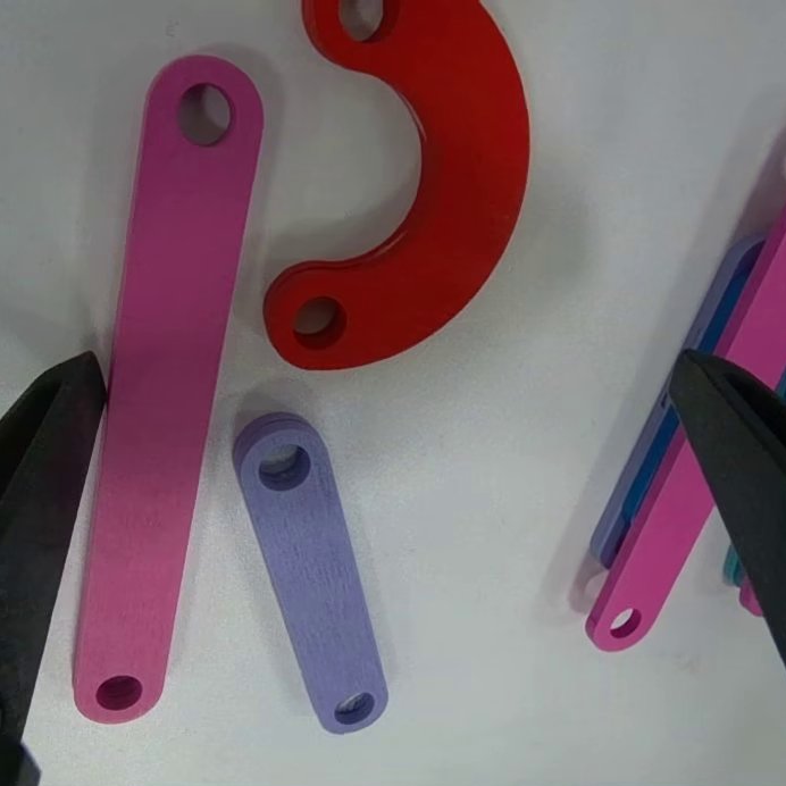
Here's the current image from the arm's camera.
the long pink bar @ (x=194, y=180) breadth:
0.017 m.
